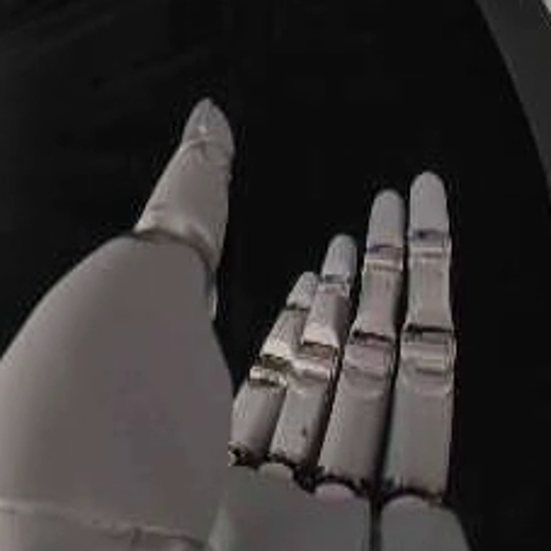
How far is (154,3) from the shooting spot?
89.5cm

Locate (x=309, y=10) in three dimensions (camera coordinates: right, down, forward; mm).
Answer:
(118, -569, 803)

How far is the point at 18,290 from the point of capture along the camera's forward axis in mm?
687

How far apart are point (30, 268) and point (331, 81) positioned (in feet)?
2.768

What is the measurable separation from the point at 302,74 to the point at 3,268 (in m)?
0.897

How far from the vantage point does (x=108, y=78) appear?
0.830 m

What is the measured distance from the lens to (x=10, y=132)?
83.2 centimetres

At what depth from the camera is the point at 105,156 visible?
75.8 cm

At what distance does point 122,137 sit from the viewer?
768 millimetres

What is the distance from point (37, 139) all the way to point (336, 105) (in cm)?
86.7

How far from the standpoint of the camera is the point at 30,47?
0.947m

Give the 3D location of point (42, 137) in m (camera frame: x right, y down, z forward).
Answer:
(-0.694, -0.349, 0.805)

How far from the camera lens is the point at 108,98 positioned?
2.660ft

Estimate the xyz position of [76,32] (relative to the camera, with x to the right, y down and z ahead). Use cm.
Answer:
(-67.7, -71.6, 91.7)

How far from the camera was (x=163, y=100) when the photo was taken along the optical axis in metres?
0.783
